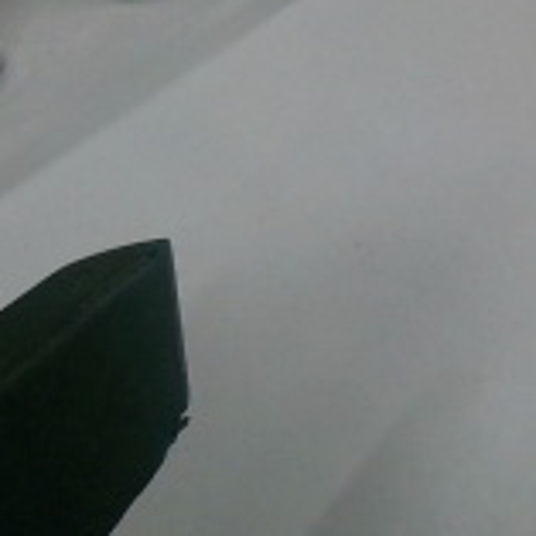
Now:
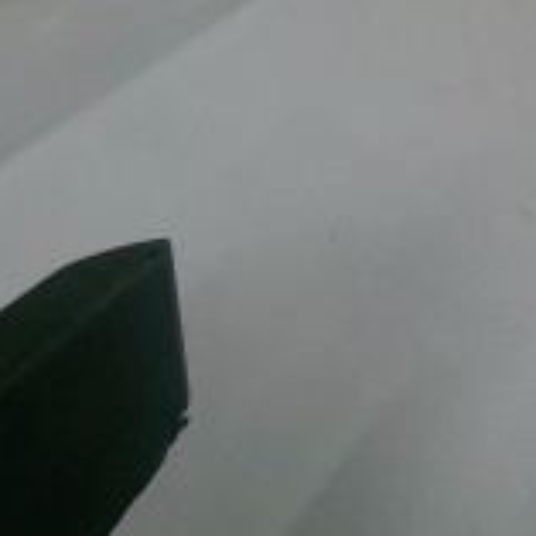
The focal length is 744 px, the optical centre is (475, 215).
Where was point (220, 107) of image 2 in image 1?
[245, 117]
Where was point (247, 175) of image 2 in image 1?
[272, 184]
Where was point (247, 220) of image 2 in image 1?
[272, 227]
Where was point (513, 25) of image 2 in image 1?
[531, 37]
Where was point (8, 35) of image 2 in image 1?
[42, 48]
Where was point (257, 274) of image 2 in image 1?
[282, 280]
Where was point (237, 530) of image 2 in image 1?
[264, 528]
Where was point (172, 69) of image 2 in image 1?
[199, 81]
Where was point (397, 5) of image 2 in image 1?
[417, 17]
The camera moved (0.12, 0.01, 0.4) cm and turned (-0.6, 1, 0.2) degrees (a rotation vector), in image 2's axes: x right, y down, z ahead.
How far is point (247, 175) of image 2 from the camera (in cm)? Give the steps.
Same point in image 1: (272, 184)
Lens distortion: small
With the camera's turn undone = (272, 184) rotated by (0.6, -1, -0.2) degrees = (258, 177)
Disparity in x = 258 - 247 = 11 px
Pixels from centre = 258 - 475 = -217 px
Depth = (focal length · move right - pixels from centre · move ahead) / disparity = (744 · 0.12 - (-217) · 0.4) / 11 = (89.28 - (-86.8)) / 11 = 176.08 / 11 = 16.0 cm
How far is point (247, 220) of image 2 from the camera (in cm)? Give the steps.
Same point in image 1: (272, 227)
Lens distortion: small
With the camera's turn undone = (272, 227) rotated by (0.6, -1, -0.2) degrees = (258, 220)
Disparity in x = 258 - 247 = 11 px
Pixels from centre = 258 - 475 = -217 px
Depth = (focal length · move right - pixels from centre · move ahead) / disparity = (744 · 0.12 - (-217) · 0.4) / 11 = (89.28 - (-86.8)) / 11 = 176.08 / 11 = 16.0 cm
